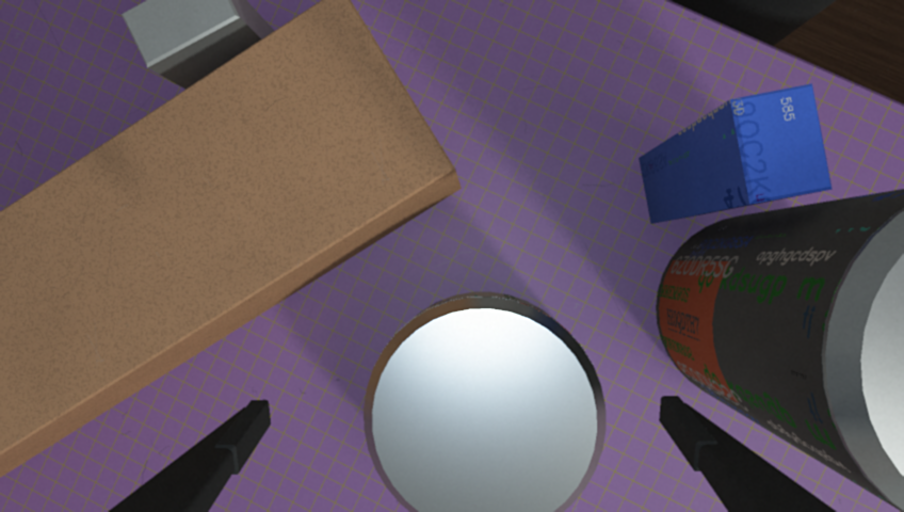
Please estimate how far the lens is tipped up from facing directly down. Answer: ~3 degrees
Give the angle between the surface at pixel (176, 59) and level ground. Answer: ~89 degrees
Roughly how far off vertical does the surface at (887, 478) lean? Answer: ~45 degrees
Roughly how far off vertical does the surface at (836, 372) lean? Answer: ~45 degrees
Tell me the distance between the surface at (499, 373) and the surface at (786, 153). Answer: ~10.6 cm
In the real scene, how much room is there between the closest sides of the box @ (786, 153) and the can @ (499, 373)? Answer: ~5.4 cm
